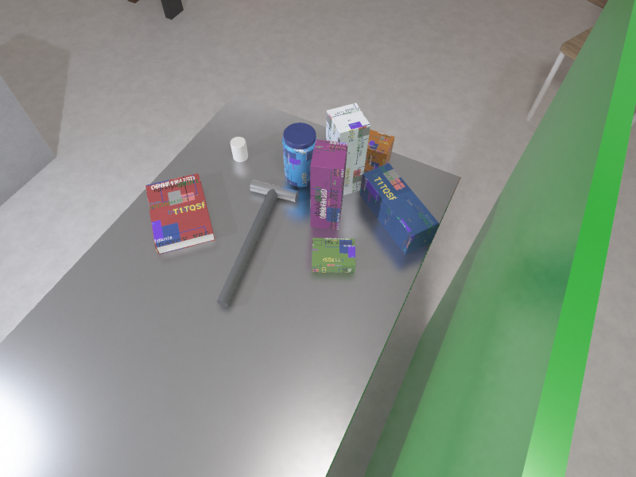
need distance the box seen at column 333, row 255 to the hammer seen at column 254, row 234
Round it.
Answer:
18 centimeters
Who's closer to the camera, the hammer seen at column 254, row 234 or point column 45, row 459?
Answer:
point column 45, row 459
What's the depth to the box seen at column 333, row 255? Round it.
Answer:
93 centimeters
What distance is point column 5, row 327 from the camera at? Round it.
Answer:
185 centimeters
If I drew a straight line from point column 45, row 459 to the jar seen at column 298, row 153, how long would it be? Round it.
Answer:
72 centimeters
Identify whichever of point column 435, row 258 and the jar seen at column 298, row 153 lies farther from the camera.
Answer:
point column 435, row 258
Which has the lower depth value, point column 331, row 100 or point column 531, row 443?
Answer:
point column 531, row 443
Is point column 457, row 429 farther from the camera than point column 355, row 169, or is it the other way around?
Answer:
point column 355, row 169
